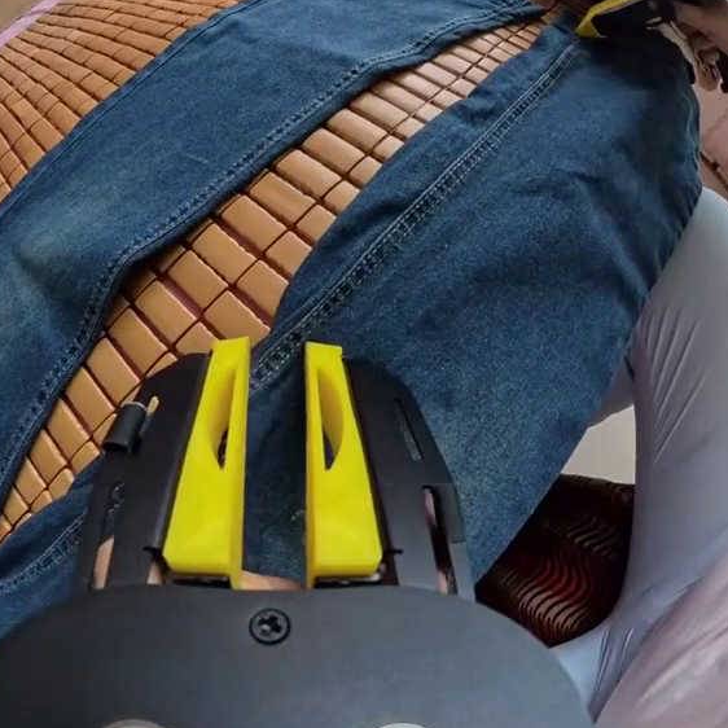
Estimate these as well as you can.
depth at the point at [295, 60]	9.3 in
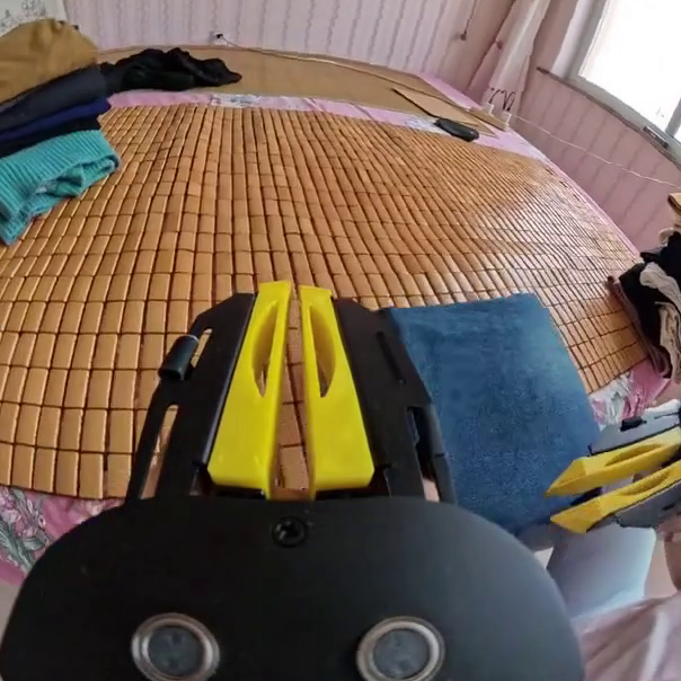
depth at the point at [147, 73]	24.9 in
